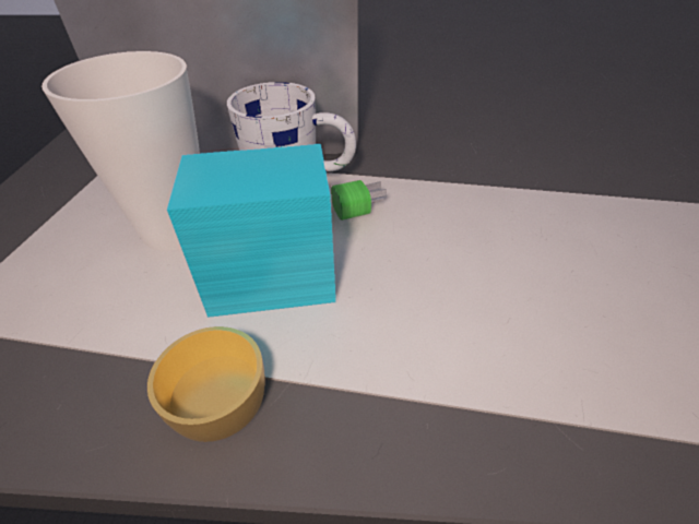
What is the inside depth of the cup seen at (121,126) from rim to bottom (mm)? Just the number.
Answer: 126
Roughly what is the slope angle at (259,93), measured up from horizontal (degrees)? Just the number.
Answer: 88
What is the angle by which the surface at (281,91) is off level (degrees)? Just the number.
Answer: 88
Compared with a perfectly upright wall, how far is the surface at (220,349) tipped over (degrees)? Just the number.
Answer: 9
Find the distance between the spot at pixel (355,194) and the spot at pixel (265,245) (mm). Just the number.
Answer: 127
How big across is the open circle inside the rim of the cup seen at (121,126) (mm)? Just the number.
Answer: 85
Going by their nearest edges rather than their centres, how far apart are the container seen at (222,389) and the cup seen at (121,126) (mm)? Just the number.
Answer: 114
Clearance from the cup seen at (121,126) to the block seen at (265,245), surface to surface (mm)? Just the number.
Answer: 19
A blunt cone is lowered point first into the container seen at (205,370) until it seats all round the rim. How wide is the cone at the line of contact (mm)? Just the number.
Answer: 57
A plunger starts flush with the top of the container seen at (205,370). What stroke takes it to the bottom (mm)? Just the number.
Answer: 24
